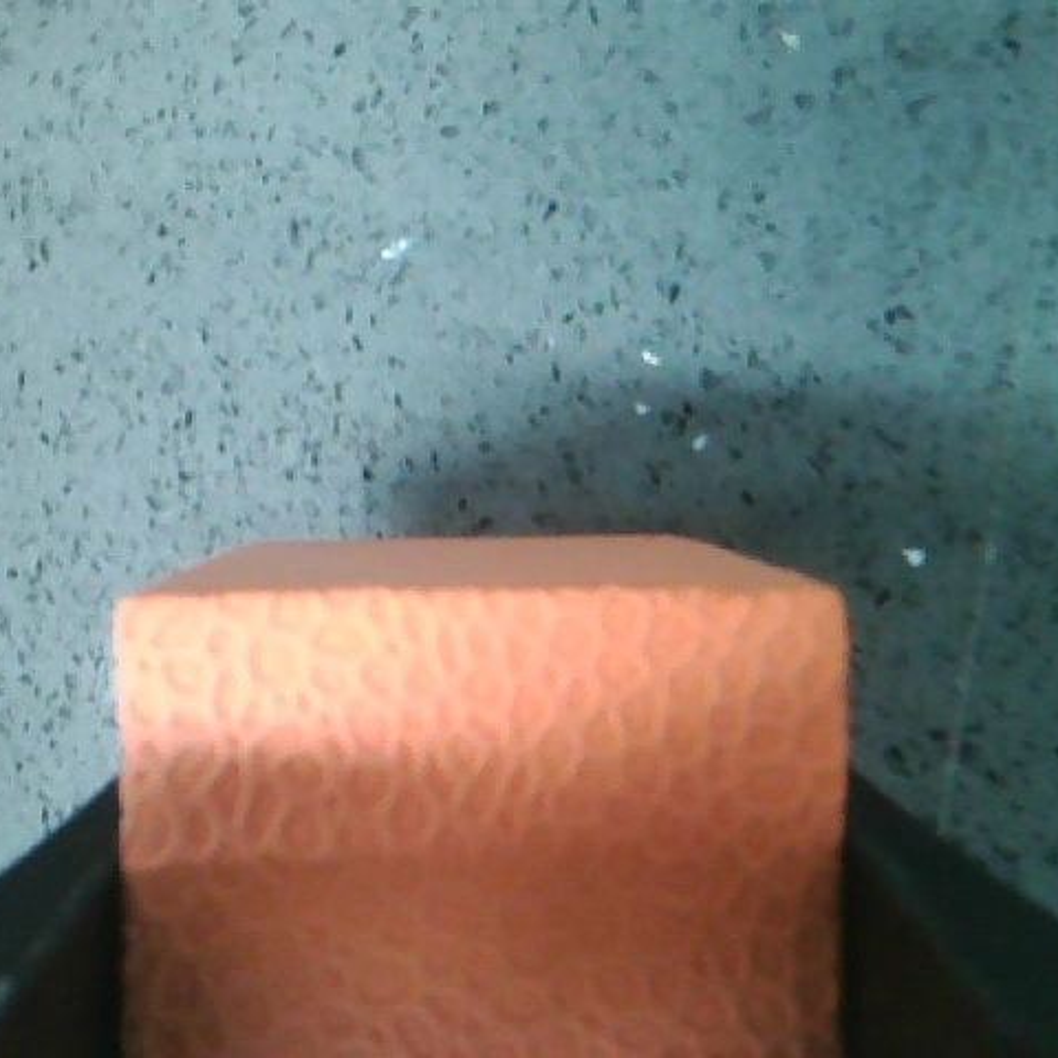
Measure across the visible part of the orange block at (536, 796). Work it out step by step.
Real span ~ 5.7 cm
Endpoints: (122, 796), (845, 796)
Apparent span = 845 - 122 = 723 px
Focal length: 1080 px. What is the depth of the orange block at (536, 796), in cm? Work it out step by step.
Depth = focal length * real span / apparent span = 1080 * 5.7 / 723 = 8.5 cm
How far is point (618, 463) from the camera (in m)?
0.166
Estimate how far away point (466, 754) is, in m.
0.085
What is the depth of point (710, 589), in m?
0.088
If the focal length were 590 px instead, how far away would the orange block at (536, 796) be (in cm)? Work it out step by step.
Depth = focal length * real span / apparent span = 590 * 5.7 / 723 = 4.7 cm
